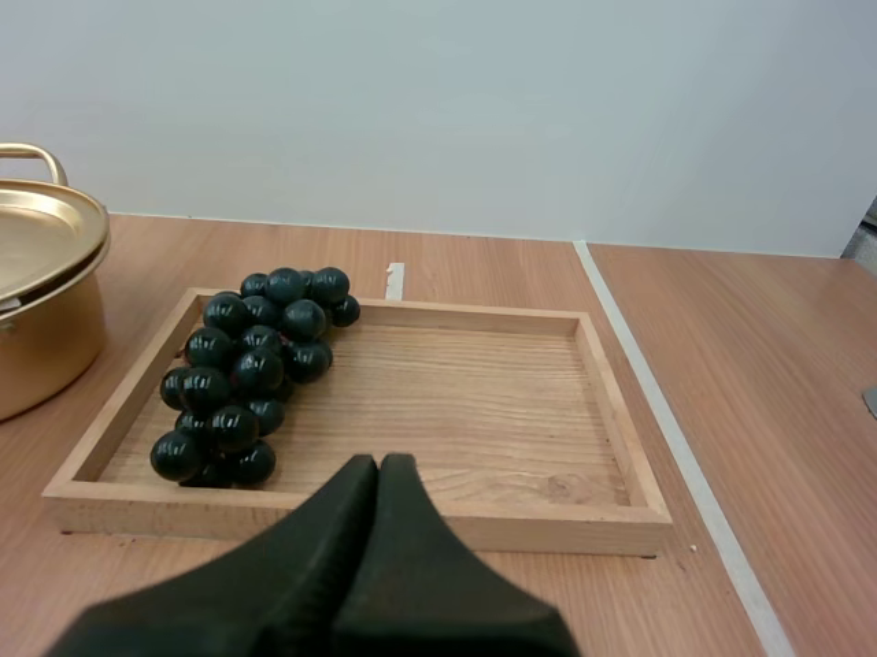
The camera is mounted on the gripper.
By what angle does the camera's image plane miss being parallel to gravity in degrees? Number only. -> 36
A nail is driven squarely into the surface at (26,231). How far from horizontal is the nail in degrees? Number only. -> 85
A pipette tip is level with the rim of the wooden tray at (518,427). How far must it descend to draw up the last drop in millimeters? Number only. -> 15
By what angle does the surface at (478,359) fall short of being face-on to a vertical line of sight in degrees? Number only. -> 1
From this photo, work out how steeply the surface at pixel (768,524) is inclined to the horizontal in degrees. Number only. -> 0
